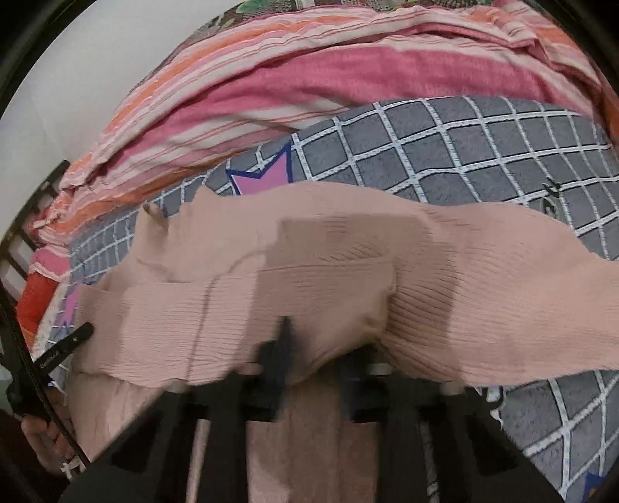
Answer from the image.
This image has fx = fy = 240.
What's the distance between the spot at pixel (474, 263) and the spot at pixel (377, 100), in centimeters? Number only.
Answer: 17.0
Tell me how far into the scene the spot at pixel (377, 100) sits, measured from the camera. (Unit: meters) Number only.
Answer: 0.179
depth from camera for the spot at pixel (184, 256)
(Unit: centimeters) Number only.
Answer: 20.9
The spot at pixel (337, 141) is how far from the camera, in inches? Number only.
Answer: 7.5
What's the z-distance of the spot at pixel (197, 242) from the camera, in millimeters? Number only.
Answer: 211
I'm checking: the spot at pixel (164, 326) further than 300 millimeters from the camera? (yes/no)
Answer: No
